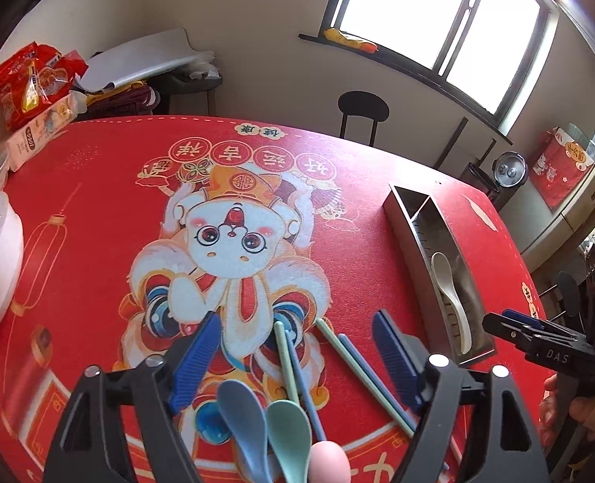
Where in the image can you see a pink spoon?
(330,468)

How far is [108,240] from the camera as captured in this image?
0.219 m

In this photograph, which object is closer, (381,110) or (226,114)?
(381,110)

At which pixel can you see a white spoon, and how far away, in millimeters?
[454,299], 262 millimeters

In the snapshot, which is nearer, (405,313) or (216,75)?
(405,313)

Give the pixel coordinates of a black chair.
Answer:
(363, 107)

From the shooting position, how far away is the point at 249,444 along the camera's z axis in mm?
134

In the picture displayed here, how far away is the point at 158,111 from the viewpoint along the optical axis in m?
0.717

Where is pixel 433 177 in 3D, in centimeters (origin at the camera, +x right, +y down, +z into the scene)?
(34.5, -16.4, 52.2)

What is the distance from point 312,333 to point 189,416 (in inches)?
5.51

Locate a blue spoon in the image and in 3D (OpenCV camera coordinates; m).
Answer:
[242,422], at (-0.043, 0.140, 0.143)

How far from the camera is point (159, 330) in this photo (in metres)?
0.182

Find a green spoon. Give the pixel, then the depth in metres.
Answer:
(291,429), 0.145 metres

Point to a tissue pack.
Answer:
(33, 138)

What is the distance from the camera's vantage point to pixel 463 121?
1.064 metres

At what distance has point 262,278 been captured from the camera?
0.245 metres

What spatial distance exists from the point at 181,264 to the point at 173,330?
0.234 ft

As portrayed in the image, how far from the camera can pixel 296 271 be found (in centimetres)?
25.9

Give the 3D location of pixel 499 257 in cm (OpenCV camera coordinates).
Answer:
(46.3, 3.1, 40.2)

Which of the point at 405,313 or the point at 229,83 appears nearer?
the point at 405,313

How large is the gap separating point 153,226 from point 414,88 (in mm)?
1320

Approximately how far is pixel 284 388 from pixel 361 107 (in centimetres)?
98.3

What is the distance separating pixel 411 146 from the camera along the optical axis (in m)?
1.251
